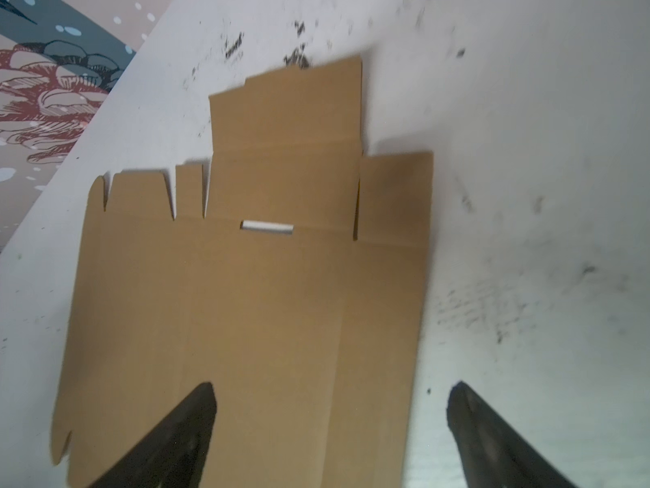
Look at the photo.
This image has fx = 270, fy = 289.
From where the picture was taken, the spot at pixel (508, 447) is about 6.5 cm away.
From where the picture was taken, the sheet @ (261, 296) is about 22.0 cm away.
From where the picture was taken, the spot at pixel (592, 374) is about 11.6 cm away.
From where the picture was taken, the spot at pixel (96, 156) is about 41.1 cm away.
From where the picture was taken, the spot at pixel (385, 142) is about 17.6 cm away.
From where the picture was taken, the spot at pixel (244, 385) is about 22.0 cm away.
